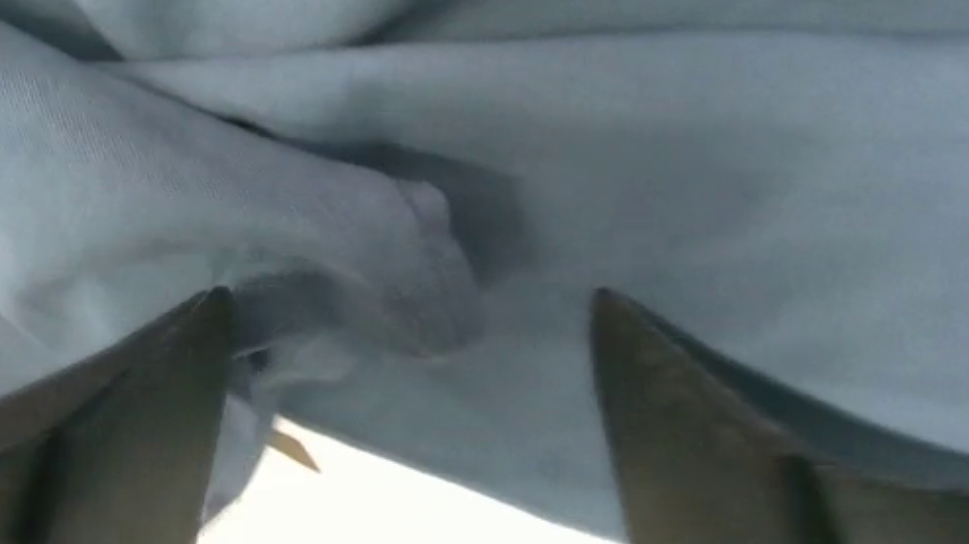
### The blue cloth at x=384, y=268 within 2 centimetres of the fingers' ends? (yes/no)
yes

